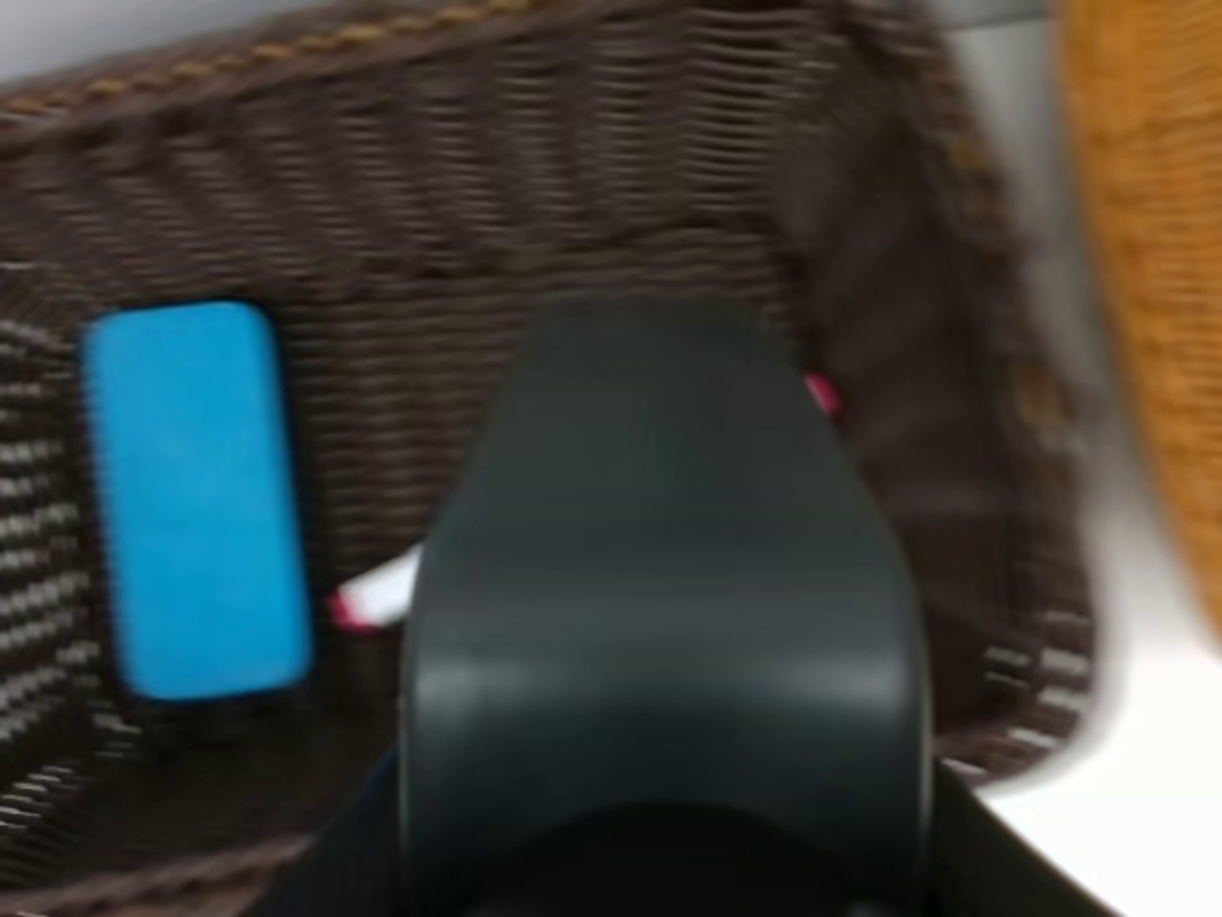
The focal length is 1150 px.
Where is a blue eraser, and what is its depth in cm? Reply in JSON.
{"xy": [193, 497], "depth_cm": 33.4}
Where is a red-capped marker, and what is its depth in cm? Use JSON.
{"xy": [377, 591], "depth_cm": 32.9}
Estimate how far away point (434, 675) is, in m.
0.081
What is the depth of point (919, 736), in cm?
8.3
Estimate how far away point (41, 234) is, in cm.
30.5
